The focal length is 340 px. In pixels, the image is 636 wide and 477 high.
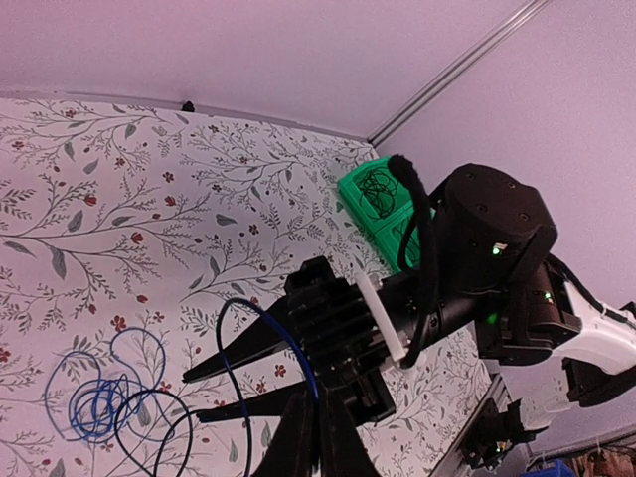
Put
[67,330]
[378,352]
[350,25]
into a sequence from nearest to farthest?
1. [378,352]
2. [67,330]
3. [350,25]

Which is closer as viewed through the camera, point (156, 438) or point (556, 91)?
point (156, 438)

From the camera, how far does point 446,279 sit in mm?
187

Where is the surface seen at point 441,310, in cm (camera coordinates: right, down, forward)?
(8.0, 4.8, 20.0)

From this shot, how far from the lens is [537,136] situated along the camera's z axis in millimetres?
651

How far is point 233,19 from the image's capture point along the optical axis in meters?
0.423

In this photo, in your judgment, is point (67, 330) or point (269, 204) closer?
point (67, 330)

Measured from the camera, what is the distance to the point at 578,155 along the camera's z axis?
0.586m

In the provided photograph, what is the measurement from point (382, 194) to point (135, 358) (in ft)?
1.891

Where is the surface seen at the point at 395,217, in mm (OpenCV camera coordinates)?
(150, -32, 623)

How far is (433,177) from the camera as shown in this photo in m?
0.850

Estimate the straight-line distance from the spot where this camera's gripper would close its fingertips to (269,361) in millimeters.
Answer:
317

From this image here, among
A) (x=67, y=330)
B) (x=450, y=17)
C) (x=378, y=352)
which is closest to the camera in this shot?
(x=378, y=352)

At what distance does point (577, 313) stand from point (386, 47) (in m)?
0.603

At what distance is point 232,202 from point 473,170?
0.368 m

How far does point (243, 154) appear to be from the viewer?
1.795 ft

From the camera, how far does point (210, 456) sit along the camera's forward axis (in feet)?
0.926

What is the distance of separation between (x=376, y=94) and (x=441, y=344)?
1.922 feet

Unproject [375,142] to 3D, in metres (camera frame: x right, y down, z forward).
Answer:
(0.174, -0.263, 0.941)

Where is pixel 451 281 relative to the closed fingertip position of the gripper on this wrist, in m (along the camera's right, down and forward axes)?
(0.079, -0.024, 0.091)

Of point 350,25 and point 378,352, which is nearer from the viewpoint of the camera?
point 378,352

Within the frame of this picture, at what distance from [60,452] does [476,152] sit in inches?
36.63

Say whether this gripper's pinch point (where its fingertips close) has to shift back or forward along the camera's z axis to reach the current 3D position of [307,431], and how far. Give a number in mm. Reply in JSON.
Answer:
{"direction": "back", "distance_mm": 23}

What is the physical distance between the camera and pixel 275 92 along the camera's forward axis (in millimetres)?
621

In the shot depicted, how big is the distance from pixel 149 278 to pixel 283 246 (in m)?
0.210

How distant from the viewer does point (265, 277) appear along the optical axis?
1.479 feet

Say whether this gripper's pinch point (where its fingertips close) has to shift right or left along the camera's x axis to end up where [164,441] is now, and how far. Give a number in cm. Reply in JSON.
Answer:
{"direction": "left", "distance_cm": 14.5}
